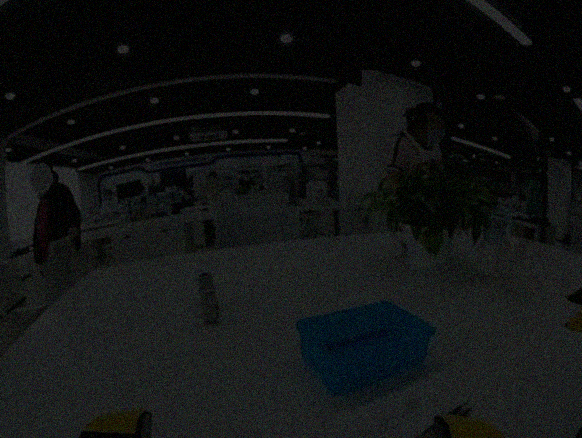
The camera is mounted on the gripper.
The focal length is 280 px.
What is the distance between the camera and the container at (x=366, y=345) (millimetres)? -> 381 mm
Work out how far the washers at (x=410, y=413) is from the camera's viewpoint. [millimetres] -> 235 mm
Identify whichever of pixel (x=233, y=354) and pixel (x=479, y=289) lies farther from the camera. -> Pixel (x=479, y=289)
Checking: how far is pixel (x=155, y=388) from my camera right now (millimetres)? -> 295 mm
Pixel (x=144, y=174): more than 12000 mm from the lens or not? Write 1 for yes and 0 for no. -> 0
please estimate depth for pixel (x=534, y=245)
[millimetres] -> 1047 mm
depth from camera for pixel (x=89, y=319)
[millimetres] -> 499 mm
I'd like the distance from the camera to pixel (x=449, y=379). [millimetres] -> 282 mm
